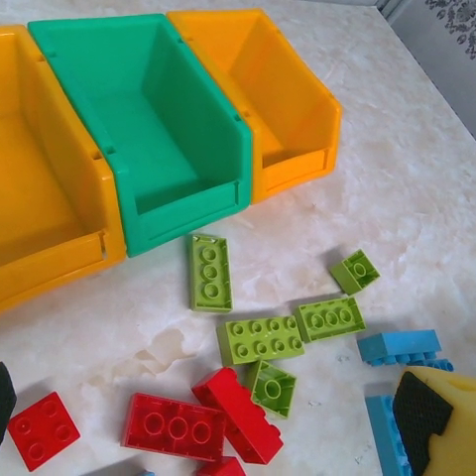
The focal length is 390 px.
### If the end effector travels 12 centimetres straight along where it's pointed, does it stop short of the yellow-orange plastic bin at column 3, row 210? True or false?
True.

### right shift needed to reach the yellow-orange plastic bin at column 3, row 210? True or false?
False.

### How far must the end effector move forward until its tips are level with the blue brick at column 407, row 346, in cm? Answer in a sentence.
Projected onto the approach axis, the distance from the fingertips to the blue brick at column 407, row 346 comes to 19.0 centimetres.

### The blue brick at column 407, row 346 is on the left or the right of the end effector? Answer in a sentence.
For alignment with the blue brick at column 407, row 346, the direction of travel is right.

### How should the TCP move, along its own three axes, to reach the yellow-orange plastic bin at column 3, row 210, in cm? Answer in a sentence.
The TCP reaches the yellow-orange plastic bin at column 3, row 210 after a tool-frame translation of 14.9 centimetres left, 3.6 centimetres down and 20.2 centimetres forward.

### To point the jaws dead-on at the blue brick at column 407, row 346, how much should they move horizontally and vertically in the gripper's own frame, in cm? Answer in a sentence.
The sideways and vertical offset from the gripper's axis to the blue brick at column 407, row 346 is 17.6 centimetres right and 15.4 centimetres down.

